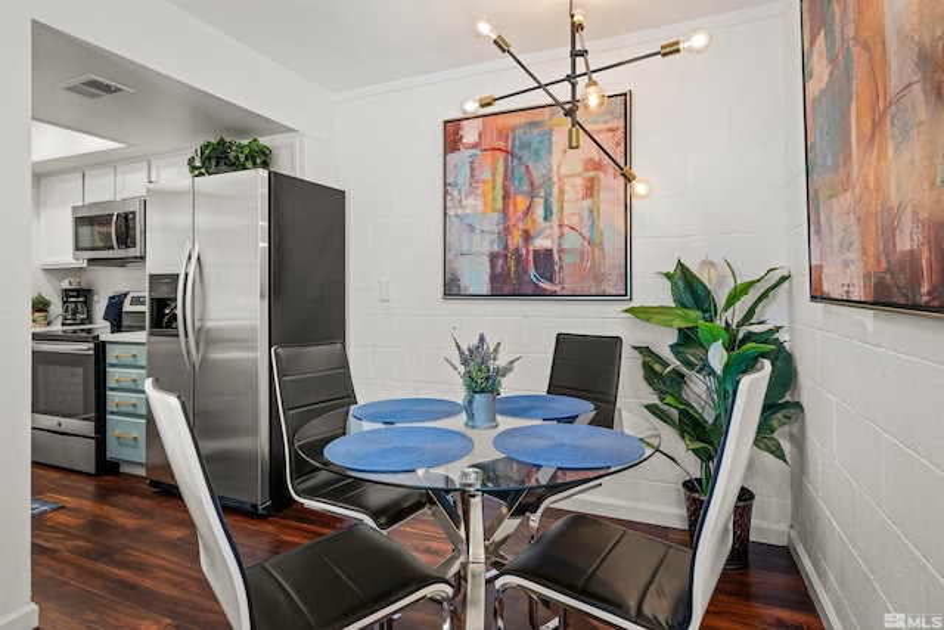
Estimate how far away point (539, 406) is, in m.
2.107
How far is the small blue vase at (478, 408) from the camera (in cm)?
183.7
